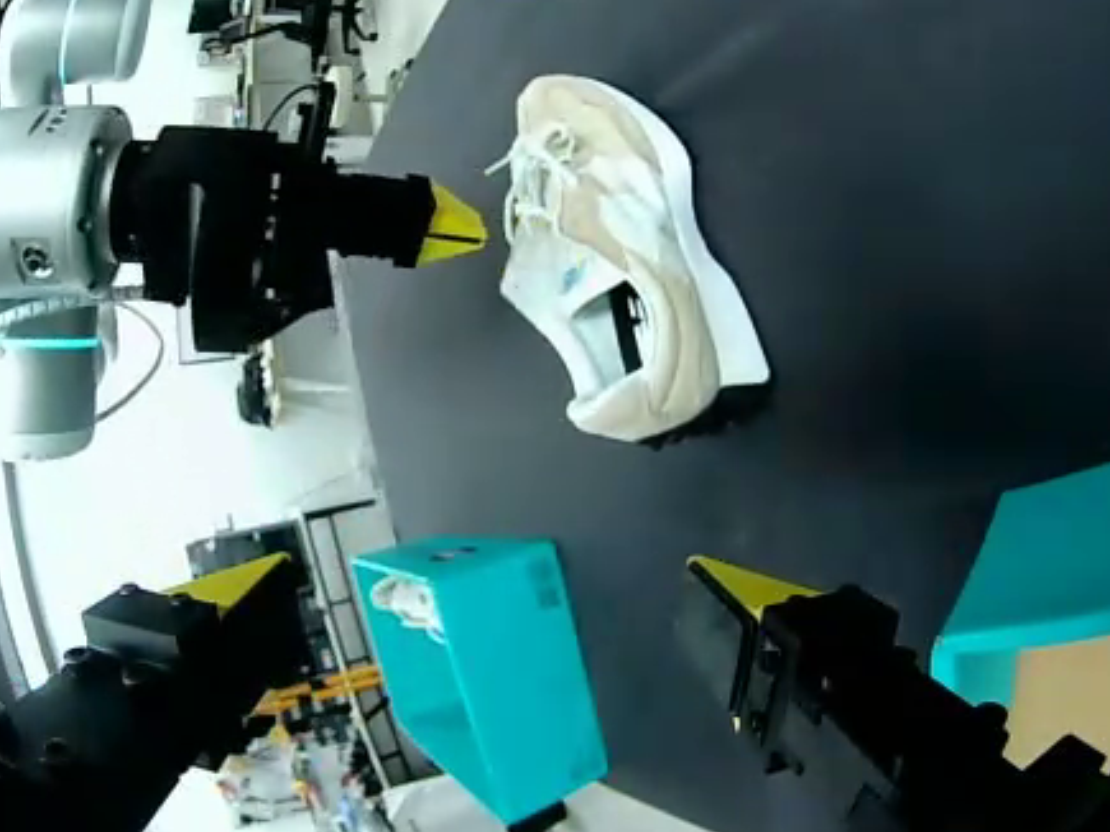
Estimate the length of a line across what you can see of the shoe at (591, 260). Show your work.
Actual size: about 13.3 cm
Edge pixels: (502, 296), (695, 220)
Size in the image = sqrt((695 - 502)^2 + (296 - 220)^2) = 207 px
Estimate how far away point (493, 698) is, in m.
0.449
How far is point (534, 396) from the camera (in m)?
0.532
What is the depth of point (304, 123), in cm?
22.1
